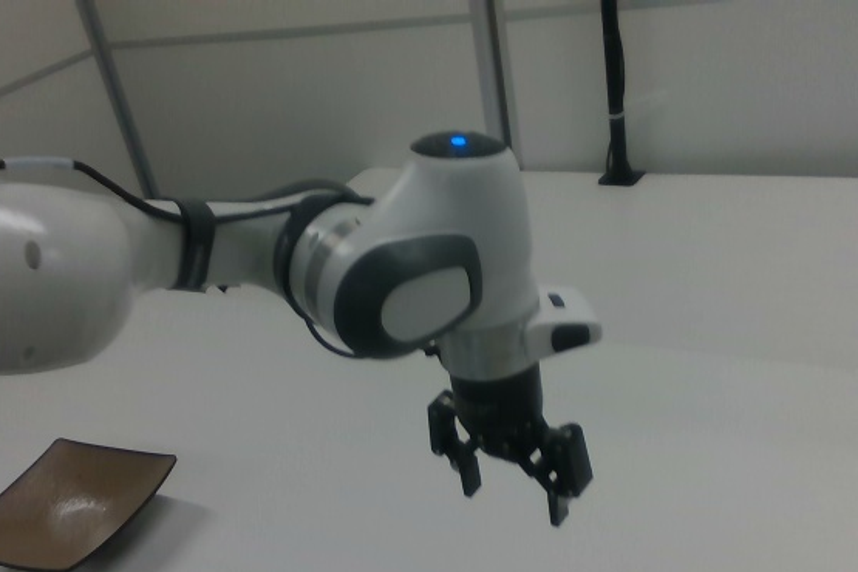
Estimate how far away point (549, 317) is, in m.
0.72
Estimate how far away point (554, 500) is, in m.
0.80
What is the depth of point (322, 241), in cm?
65.2
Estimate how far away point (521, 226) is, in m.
0.68
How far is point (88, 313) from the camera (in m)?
0.52
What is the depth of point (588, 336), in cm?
73.3
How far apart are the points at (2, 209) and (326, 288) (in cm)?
21.2
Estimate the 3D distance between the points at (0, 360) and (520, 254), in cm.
35.5
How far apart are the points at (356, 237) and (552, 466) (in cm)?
29.0
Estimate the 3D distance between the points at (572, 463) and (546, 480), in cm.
3.5
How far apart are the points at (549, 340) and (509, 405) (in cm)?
6.3
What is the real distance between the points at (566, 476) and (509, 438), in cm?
5.7
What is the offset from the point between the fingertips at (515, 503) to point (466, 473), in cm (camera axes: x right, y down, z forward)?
-4.5, -2.6, 0.4
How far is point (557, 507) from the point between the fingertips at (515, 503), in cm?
5.3
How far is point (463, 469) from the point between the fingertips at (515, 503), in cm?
5.7
